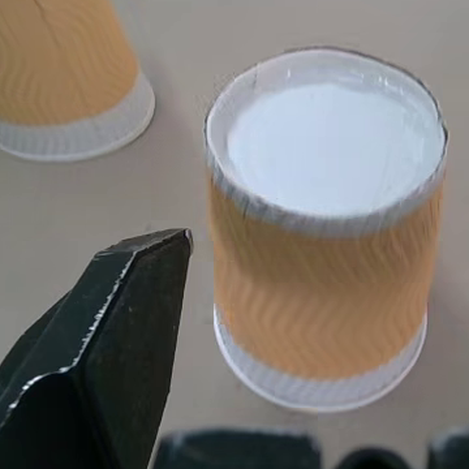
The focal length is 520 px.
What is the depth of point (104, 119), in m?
0.215
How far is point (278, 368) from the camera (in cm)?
14.6
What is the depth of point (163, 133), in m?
0.233
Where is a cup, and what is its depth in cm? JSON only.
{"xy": [327, 141], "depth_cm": 11.3}
